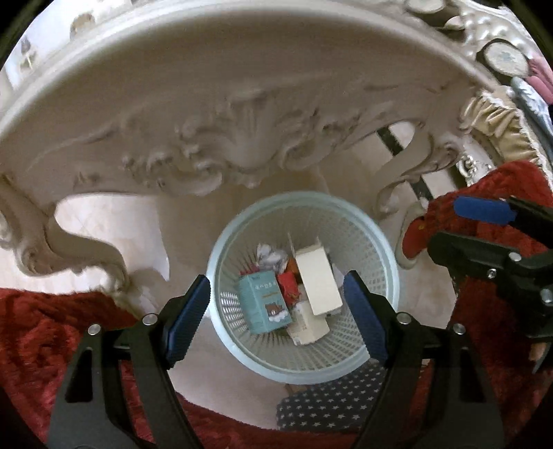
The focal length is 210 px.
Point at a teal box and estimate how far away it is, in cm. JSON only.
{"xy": [264, 300], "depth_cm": 28.2}
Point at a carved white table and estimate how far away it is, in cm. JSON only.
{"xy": [214, 114], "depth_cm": 14.2}
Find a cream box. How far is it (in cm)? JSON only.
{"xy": [318, 280], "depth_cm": 30.3}
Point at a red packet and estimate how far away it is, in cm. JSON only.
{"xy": [288, 284], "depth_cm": 31.5}
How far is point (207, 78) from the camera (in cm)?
10.8
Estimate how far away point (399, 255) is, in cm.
49.5
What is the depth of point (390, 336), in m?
0.06
